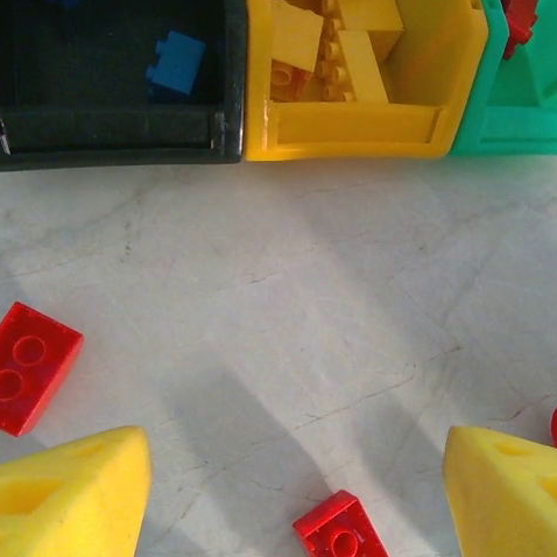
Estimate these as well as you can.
For the gripper to move toward the yellow bin at (x=429, y=70), is the correct image-space direction up or down?
Answer: Up
Right or left — which way should the gripper go to back away from the yellow bin at (x=429, y=70)?
Answer: Left
Moving the yellow bin at (x=429, y=70) toward the black bin at (x=46, y=85): is that a move to the left or to the right in this view?
Answer: Left
